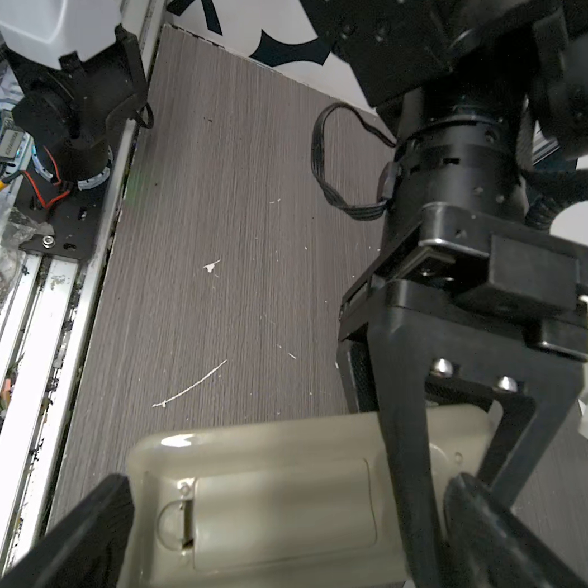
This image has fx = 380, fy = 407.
Question: Tell me the sideways offset of the remote control located at 273,518 relative to the end effector. I need it in millimetres.
Answer: left by 4 millimeters

Question: Self-check: in my camera frame, up or down to aim at the remote control located at 273,518?
Answer: down

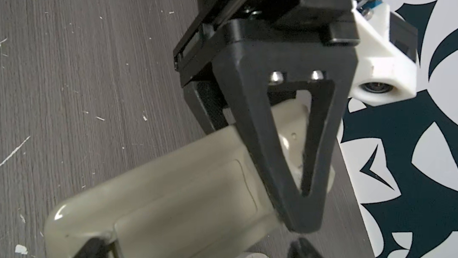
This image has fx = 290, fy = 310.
Question: Tell me the sideways offset of the remote control relative to the end effector. I need it in millimetres.
Answer: left by 12 millimeters

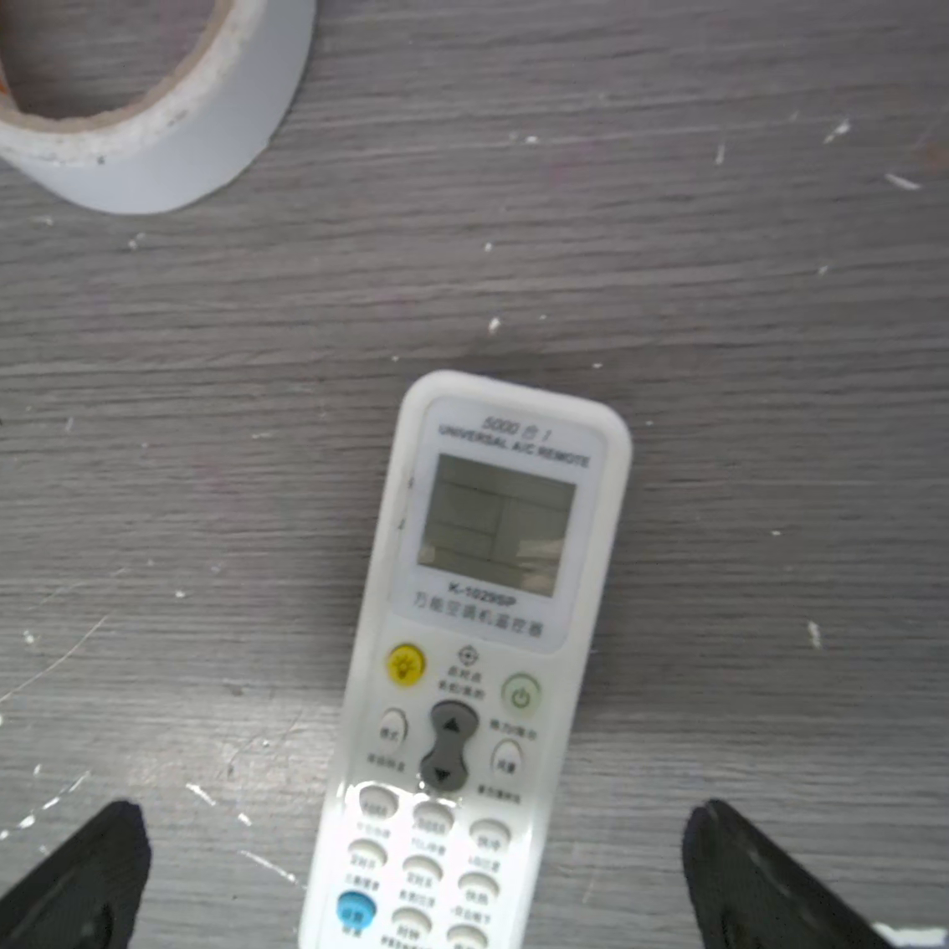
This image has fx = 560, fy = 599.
Question: Tell me the sideways offset of the white tape roll relative to the end effector. I need it in millimetres.
Answer: left by 64 millimeters

